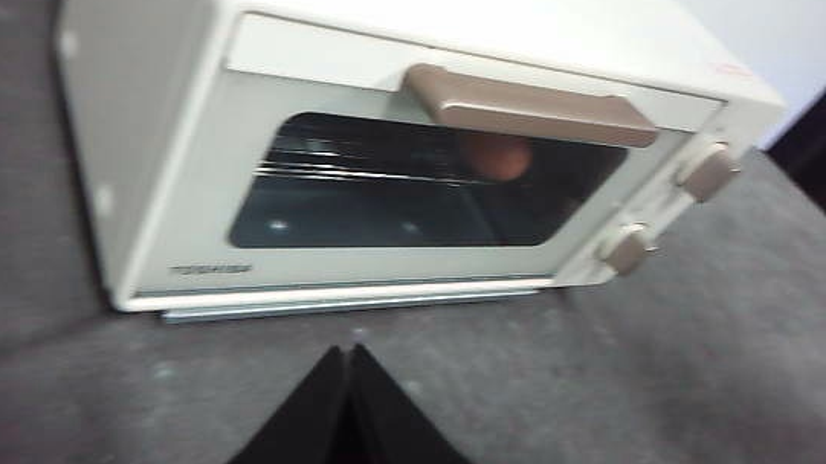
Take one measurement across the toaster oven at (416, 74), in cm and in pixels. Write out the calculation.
True size ~ 40.5 cm
Edge pixels: (63, 74), (755, 74)
Apparent size = 755 - 63 = 692 px
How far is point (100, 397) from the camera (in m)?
0.321
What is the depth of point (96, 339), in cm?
34.1
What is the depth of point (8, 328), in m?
0.325
